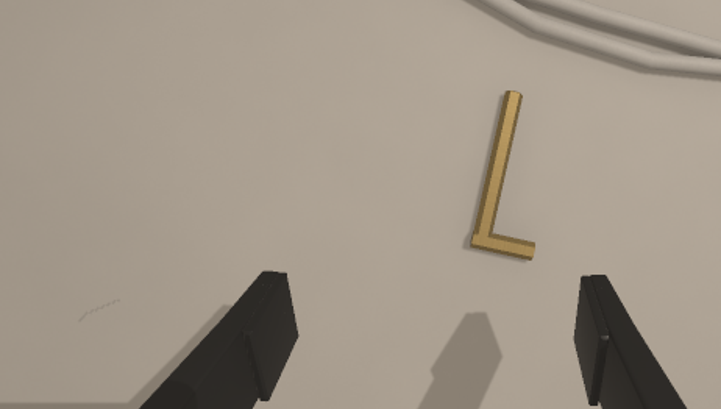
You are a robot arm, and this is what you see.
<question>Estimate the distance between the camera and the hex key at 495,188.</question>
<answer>About 147 mm.</answer>
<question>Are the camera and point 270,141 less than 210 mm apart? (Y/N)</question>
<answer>Y.</answer>
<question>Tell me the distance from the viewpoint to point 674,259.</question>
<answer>About 143 mm.</answer>
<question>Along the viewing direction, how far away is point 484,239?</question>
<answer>About 148 mm.</answer>
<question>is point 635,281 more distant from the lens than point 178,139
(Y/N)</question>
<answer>N.</answer>
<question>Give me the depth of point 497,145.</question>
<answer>About 147 mm.</answer>
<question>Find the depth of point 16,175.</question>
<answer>About 176 mm.</answer>
